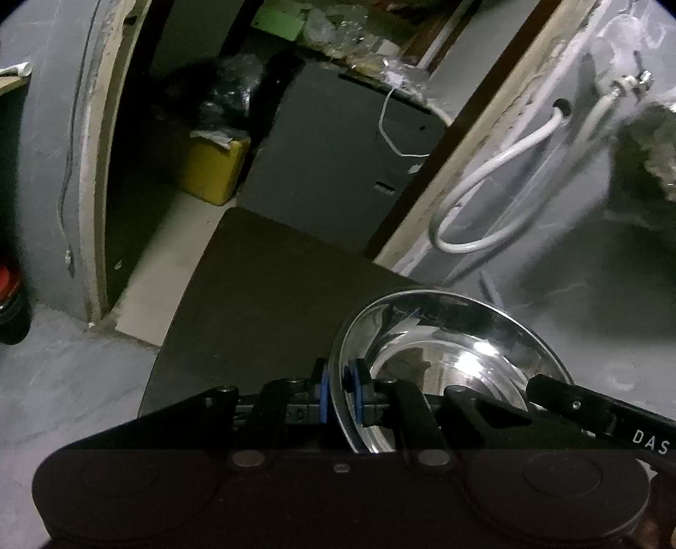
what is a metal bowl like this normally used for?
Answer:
holding or mixing food
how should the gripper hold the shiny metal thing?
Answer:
pinch it firmly by the rim
Who's farther from the camera here, the point at (508, 338) or the point seen at (338, 161)?
Answer:
Of the point at (508, 338) and the point seen at (338, 161), the one with the larger depth is the point seen at (338, 161).
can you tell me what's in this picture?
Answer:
a black gripper is at the rim of a shiny metal bowl by a dark tabletop, with a doorway, a yellow container and some plastic bags behind it.
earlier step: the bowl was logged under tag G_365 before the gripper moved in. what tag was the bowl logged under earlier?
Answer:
it was logged under tag G_365.
Estimate, in the real 3D scene, the distance from the yellow box seen at (211, 169) to the point seen at (448, 351). [centimeters]
Answer:
Between the yellow box seen at (211, 169) and the point seen at (448, 351), the distance is 141.1 centimeters.
what is distance of the yellow box seen at (211, 169) to the camera
[centimeters]
Answer:
The depth at the yellow box seen at (211, 169) is 129.2 centimeters.
Is the point seen at (448, 351) out past 30 centimeters from the camera? Answer yes or no.
Answer:
no
